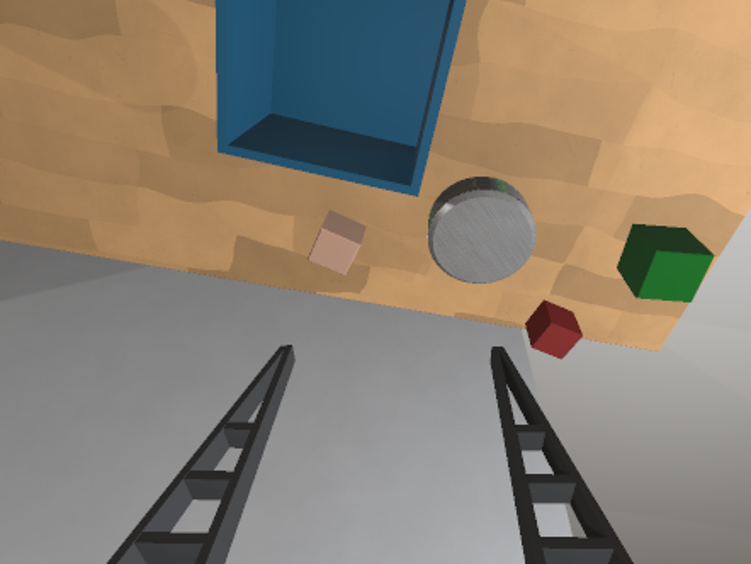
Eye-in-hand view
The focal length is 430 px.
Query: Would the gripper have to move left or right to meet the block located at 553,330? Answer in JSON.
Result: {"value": "right"}
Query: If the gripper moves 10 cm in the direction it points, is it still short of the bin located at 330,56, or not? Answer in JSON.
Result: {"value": true}
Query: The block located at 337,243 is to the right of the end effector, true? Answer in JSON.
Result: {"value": false}
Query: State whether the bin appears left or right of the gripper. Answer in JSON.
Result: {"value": "left"}
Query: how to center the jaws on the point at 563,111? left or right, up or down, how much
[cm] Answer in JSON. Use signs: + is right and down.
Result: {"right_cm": 11.2, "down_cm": -2.6}
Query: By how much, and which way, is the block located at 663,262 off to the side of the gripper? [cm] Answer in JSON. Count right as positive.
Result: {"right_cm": 19.2}
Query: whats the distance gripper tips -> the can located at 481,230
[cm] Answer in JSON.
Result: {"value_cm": 20.8}
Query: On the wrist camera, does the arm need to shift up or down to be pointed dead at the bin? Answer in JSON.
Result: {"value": "up"}
